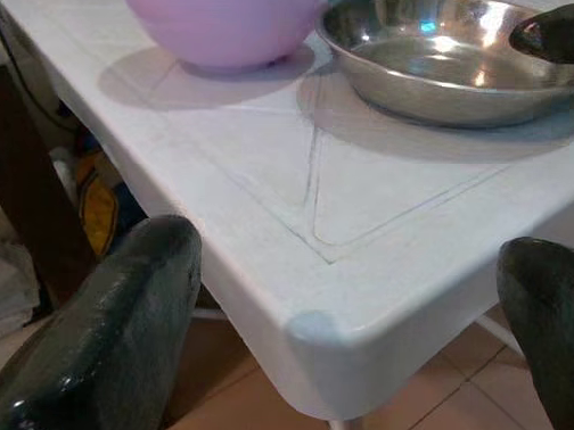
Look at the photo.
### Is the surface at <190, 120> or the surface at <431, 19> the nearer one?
the surface at <190, 120>

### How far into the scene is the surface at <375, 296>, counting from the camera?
approximately 16.0 cm

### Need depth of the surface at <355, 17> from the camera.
approximately 31.1 cm

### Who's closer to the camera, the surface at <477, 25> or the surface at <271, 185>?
the surface at <271, 185>

